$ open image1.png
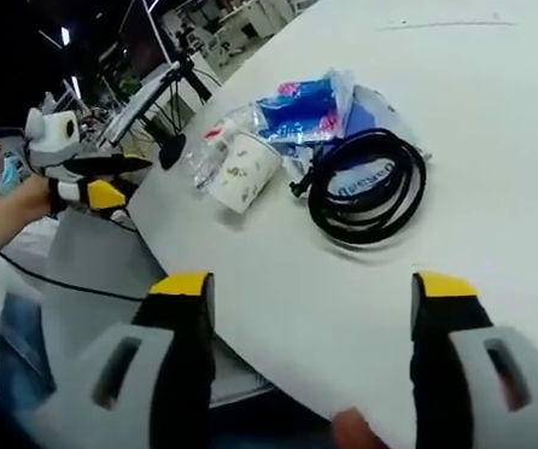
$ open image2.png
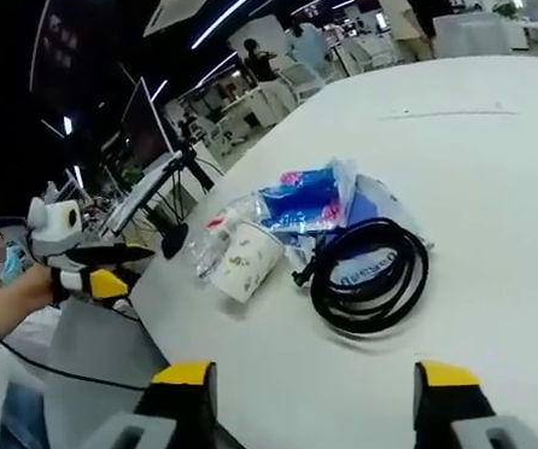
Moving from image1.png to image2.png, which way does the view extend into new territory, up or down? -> up
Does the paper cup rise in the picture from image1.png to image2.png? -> no
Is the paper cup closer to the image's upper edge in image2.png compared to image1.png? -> no
